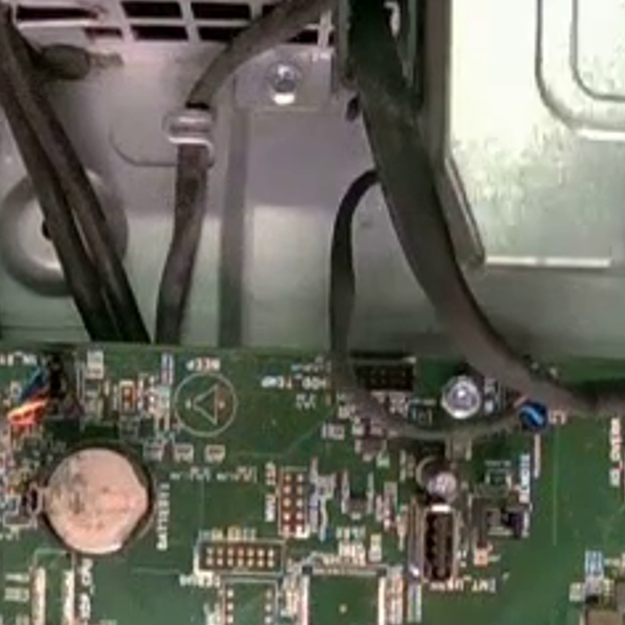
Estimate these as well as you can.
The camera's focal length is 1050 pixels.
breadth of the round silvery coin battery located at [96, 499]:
2.1 cm
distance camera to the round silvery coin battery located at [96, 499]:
20.1 cm
